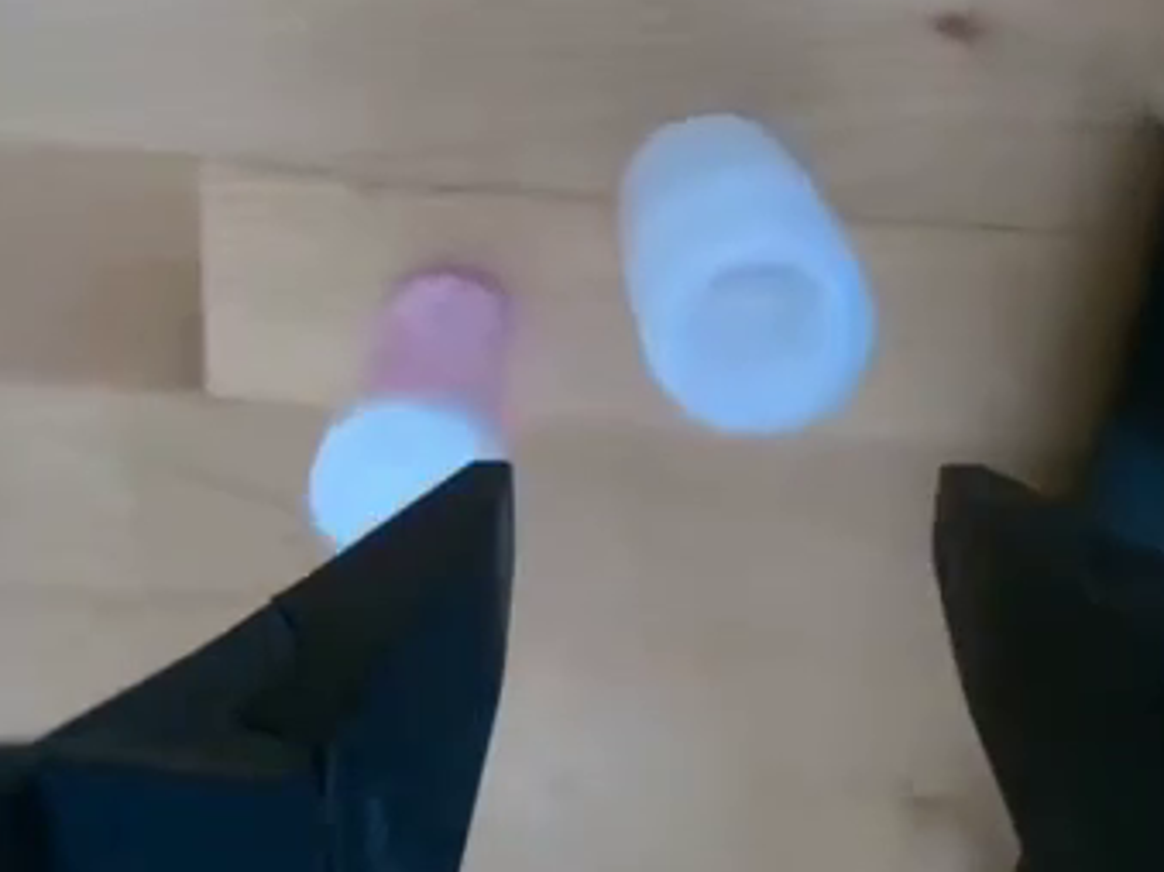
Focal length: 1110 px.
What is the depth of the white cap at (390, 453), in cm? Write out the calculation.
Physical size ≈ 2.5 cm
Endpoints: (309, 500), (464, 412)
Apparent size = sqrt((464 - 309)^2 + (500 - 412)^2) = 178 px
Distance = focal length * physical size / apparent size = 1110 * 2.5 / 178 = 15.6 cm
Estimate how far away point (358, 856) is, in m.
0.061
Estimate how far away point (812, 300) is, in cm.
14.3
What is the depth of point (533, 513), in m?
0.232
